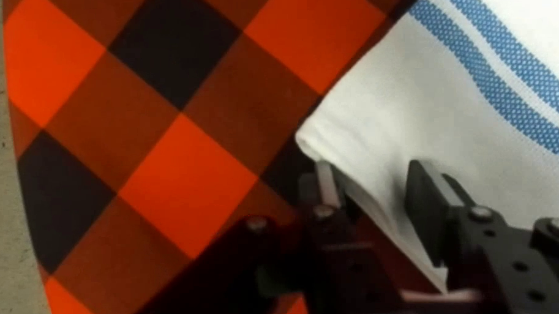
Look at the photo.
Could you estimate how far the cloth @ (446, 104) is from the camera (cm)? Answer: 16.3
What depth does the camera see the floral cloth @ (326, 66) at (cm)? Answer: Can't see any floral cloth.
